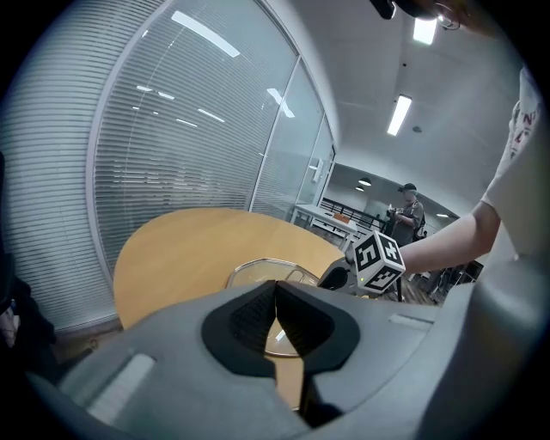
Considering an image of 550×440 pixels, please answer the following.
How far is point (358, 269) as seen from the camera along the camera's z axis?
19.8 centimetres

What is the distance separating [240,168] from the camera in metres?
0.946

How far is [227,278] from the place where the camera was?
1.029ft

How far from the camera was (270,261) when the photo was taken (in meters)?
0.440

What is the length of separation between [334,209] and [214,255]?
4583mm

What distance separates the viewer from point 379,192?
142.72 inches

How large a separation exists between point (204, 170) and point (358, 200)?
4693mm

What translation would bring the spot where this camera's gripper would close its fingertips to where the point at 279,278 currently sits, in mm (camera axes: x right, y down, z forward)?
(7, 131, 261)

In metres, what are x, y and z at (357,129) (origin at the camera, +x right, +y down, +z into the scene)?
(2.443, -2.612, 2.986)

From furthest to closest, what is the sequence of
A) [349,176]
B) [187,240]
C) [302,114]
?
[349,176] > [302,114] > [187,240]

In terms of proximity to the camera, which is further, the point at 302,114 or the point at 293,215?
the point at 293,215

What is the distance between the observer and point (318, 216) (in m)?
1.933

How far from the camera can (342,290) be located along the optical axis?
23.1 cm

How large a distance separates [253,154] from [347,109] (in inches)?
137.71

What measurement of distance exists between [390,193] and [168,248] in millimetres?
5287

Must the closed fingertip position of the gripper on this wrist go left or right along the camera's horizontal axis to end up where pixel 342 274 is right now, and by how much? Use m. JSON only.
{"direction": "right", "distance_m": 0.149}

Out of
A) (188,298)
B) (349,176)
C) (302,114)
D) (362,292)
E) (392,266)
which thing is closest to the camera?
(392,266)

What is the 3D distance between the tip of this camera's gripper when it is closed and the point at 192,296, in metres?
0.247

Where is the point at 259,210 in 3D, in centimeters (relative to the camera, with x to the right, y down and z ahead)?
(-15.8, -8.5, 138.1)

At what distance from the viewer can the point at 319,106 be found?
1542 millimetres

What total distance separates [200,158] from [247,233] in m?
0.528

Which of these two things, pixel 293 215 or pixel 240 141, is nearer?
pixel 240 141

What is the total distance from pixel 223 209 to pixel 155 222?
0.467 metres

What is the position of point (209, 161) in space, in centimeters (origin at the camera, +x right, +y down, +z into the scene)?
(-40.6, -35.4, 71.9)

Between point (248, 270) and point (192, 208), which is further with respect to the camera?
point (192, 208)

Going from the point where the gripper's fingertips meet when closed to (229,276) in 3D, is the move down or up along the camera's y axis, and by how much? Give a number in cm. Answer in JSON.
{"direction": "down", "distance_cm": 10.5}

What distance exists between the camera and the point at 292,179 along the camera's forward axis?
5.699ft
